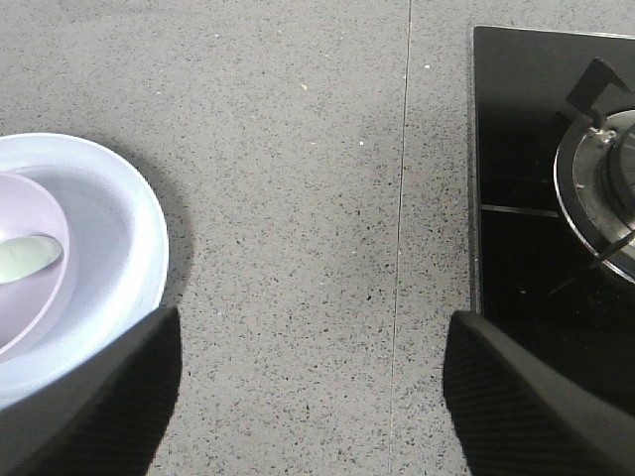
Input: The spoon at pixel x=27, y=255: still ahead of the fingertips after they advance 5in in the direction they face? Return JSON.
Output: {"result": true}
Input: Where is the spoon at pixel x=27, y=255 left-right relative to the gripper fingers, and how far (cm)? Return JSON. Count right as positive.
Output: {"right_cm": -19.7}
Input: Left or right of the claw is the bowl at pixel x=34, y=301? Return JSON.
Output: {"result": "left"}
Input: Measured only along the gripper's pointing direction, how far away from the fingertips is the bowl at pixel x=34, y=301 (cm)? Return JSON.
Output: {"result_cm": 20.3}
